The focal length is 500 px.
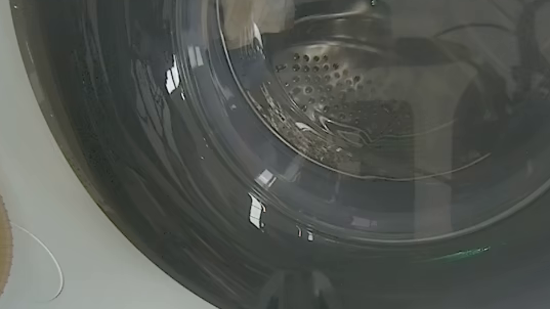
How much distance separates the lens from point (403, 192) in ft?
1.19

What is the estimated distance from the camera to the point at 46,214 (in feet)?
1.50

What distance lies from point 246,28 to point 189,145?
0.302ft

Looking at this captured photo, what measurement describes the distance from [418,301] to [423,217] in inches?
2.65

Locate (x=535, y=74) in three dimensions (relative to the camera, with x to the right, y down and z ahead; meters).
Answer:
(0.164, -0.051, 0.310)

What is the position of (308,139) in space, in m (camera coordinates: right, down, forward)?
(0.024, -0.010, 0.367)

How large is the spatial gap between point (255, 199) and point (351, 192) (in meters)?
0.07

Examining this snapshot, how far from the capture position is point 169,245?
0.38m

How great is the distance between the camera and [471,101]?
1.086 feet

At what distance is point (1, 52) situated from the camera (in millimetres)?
392

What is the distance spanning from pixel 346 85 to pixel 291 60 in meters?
0.04

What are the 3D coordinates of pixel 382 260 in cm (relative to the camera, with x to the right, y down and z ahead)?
(8.1, 8.1, 37.3)

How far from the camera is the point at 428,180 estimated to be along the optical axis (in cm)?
35.5

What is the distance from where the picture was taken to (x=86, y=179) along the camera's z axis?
37.5 cm

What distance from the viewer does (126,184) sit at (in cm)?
36.0

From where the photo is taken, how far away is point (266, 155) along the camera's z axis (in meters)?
0.38

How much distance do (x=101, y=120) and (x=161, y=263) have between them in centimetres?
12.3

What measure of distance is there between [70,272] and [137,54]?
25.6 centimetres
